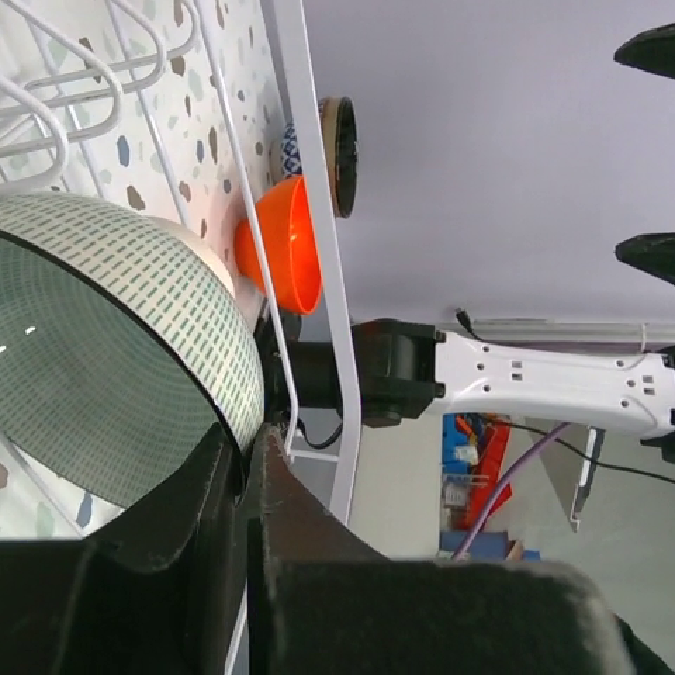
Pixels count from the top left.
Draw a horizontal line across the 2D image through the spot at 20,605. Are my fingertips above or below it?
Above
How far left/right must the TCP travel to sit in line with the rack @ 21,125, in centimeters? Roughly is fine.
Left: 9 cm
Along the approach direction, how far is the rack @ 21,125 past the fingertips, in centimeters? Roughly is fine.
13 cm
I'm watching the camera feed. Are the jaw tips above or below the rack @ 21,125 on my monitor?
Below
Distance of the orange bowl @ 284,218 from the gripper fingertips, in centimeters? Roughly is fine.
28 cm
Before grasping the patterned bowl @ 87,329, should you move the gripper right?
No
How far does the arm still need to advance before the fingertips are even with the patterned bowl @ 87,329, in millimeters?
41 mm
